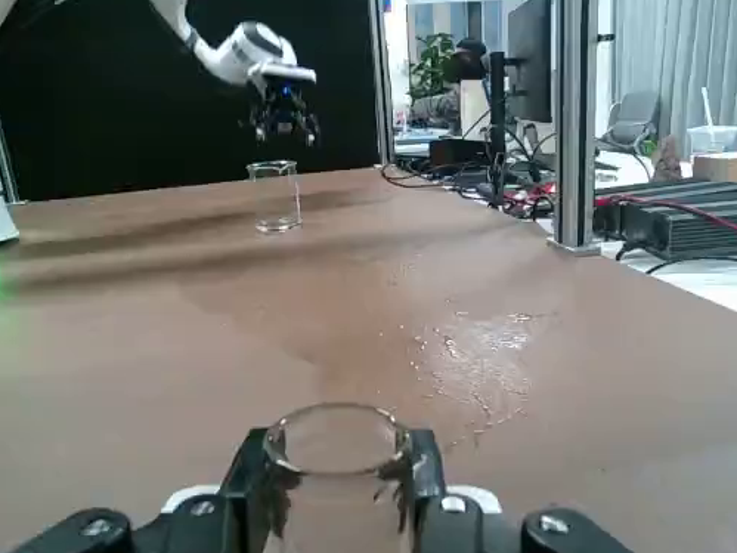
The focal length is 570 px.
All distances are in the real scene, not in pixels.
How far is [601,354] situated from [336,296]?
31.1cm

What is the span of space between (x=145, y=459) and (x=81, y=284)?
0.506m

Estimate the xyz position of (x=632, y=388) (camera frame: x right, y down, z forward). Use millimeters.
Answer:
(199, 84, 429)

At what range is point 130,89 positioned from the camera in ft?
5.548

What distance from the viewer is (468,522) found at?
105mm

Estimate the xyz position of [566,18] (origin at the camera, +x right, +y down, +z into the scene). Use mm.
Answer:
(247, -322, 696)

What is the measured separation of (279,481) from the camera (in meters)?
0.132

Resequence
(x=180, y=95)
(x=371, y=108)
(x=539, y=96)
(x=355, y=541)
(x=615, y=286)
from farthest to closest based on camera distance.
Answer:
(x=371, y=108) > (x=180, y=95) > (x=539, y=96) > (x=615, y=286) > (x=355, y=541)

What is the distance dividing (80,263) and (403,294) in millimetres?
572

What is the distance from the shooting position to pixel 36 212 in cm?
153.3

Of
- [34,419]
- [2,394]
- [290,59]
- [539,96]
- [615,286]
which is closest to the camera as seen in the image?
[34,419]

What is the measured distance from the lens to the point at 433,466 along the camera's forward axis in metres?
0.130

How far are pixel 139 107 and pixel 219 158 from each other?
275 mm

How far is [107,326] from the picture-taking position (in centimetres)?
64.8

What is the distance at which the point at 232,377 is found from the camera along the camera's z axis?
501 millimetres

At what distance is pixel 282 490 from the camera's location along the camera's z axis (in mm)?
131

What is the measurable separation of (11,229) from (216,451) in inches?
38.47

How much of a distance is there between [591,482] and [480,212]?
80.5 centimetres

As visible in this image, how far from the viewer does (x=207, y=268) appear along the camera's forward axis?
85.1cm

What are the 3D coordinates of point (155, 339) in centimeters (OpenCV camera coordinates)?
(-22.1, 6.5, 59.8)

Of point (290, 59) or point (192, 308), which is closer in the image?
point (192, 308)

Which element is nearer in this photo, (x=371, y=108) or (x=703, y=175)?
(x=703, y=175)

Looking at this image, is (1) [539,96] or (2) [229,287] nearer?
(2) [229,287]
